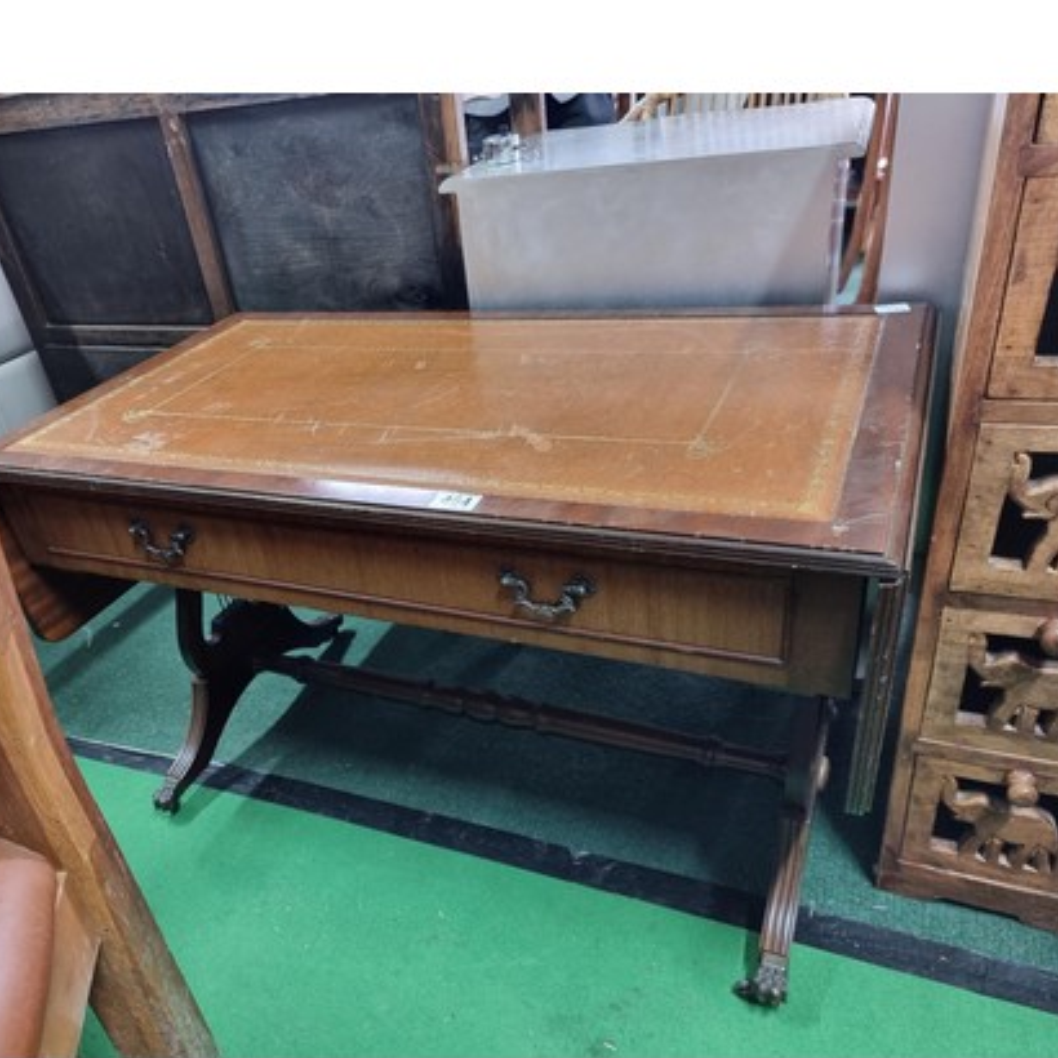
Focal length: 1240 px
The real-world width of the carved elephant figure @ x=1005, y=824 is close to 0.13 m.
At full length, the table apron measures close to 0.77 m.
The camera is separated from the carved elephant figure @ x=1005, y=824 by 1.24 m.
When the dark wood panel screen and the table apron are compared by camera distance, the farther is the dark wood panel screen.
